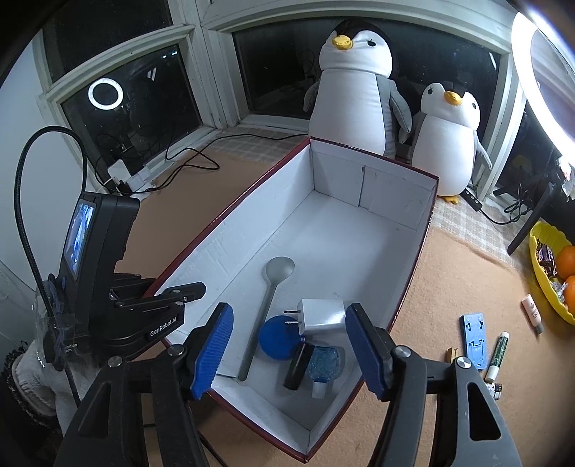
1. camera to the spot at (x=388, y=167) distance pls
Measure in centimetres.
25.2 centimeters
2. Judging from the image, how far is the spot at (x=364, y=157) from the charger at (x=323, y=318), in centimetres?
20.8 centimeters
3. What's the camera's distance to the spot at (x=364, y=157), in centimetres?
26.3 centimeters
